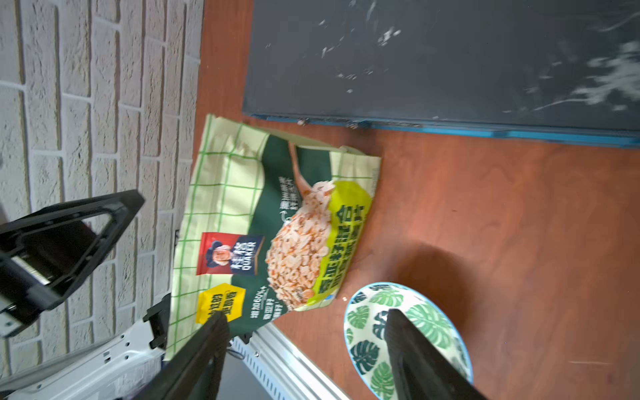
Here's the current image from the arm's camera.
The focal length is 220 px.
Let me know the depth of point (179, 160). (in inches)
roughly 26.5 inches

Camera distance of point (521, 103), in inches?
roughly 6.7 inches

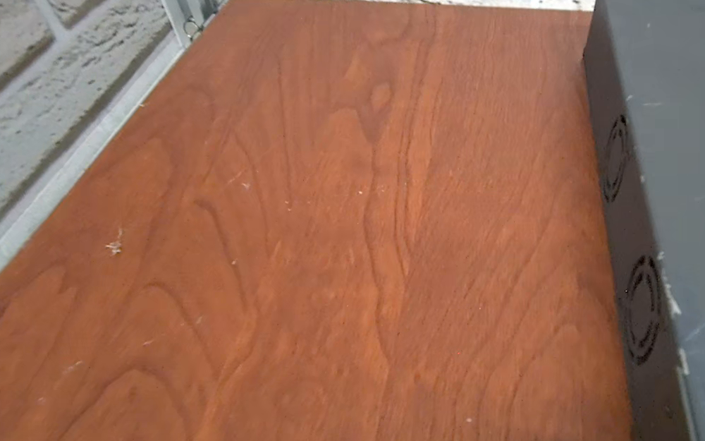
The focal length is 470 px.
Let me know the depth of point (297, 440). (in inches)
roughly 6.8 inches

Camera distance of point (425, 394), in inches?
roughly 6.9 inches

